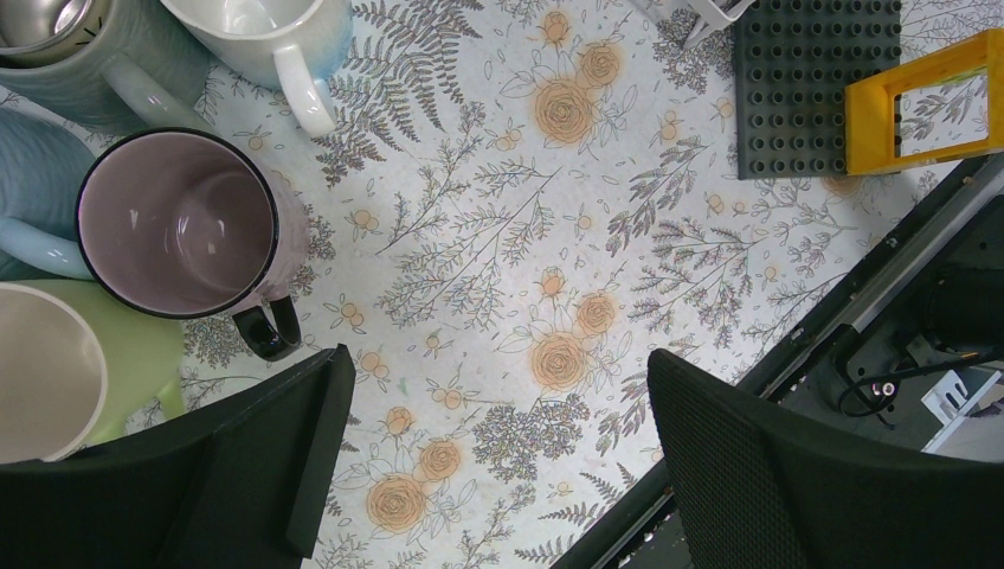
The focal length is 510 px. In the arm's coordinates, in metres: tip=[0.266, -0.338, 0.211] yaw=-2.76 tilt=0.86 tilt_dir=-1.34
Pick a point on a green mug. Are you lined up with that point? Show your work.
Green mug: pixel (109, 344)
Going straight down, the gripper lands at: (450, 311)
Offset right in the image ≈ -0.160 m
Offset up in the image ≈ -0.007 m
Image right, in the arm's axes = (cos(yaw), sin(yaw)) = (cos(-2.76), sin(-2.76)) = (-0.928, -0.372)
Image up, in the arm's axes = (-sin(yaw), cos(yaw)) = (0.372, -0.928)
Move = offset right · image right + offset up · image up = -0.160 · (-0.928, -0.372) + (-0.007) · (0.372, -0.928) = (0.146, 0.066) m
New position = tip + move = (0.266, -0.338) + (0.146, 0.066) = (0.412, -0.272) m
Distance to move = √(0.146² + 0.066²) = 0.160 m
Lined up (within 0.02 m)? 0.160 ≥ 0.02, so no
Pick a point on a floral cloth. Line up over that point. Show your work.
Floral cloth: pixel (545, 237)
Going straight down, the gripper lands at: (450, 311)
Offset right in the image ≈ 0.064 m
Offset up in the image ≈ 0.051 m
Image right, in the arm's axes = (cos(yaw), sin(yaw)) = (cos(-2.76), sin(-2.76)) = (-0.928, -0.372)
Image up, in the arm's axes = (-sin(yaw), cos(yaw)) = (0.372, -0.928)
Move = offset right · image right + offset up · image up = 0.064 · (-0.928, -0.372) + 0.051 · (0.372, -0.928) = (-0.040, -0.071) m
New position = tip + move = (0.266, -0.338) + (-0.040, -0.071) = (0.226, -0.409) m
Distance to move = √((-0.040)² + (-0.071)²) = 0.081 m
Already lined up (within 0.02 m)? 0.081 ≥ 0.02, so no
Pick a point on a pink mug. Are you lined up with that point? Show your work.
Pink mug: pixel (190, 219)
Going straight down, the gripper lands at: (450, 311)
Offset right in the image ≈ -0.161 m
Offset up in the image ≈ 0.059 m
Image right, in the arm's axes = (cos(yaw), sin(yaw)) = (cos(-2.76), sin(-2.76)) = (-0.928, -0.372)
Image up, in the arm's axes = (-sin(yaw), cos(yaw)) = (0.372, -0.928)
Move = offset right · image right + offset up · image up = -0.161 · (-0.928, -0.372) + 0.059 · (0.372, -0.928) = (0.171, 0.005) m
New position = tip + move = (0.266, -0.338) + (0.171, 0.005) = (0.437, -0.333) m
Distance to move = √(0.171² + 0.005²) = 0.171 m
Lined up (within 0.02 m)? 0.171 ≥ 0.02, so no
